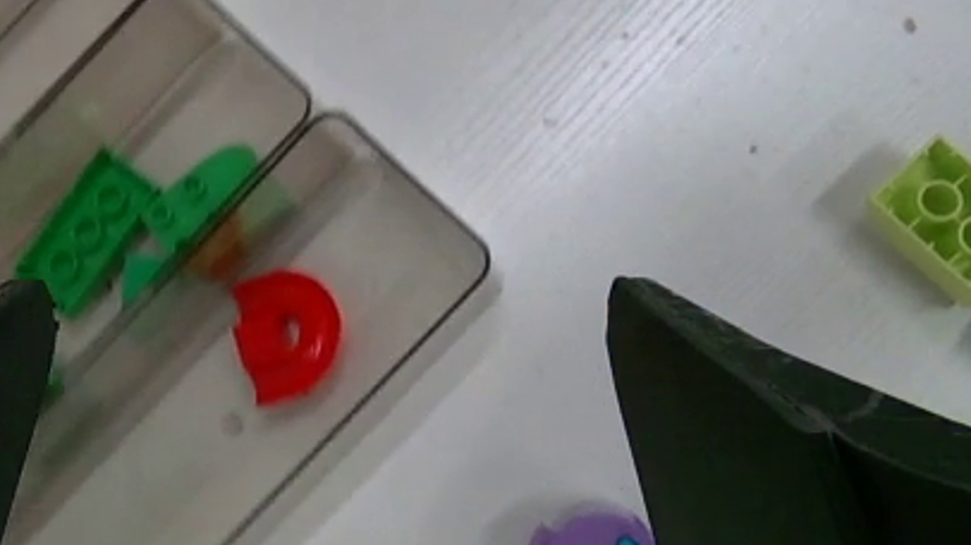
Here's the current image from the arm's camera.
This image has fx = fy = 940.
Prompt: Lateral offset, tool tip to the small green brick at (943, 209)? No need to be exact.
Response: right 20 cm

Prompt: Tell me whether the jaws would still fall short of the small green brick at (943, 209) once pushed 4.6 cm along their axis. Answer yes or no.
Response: yes

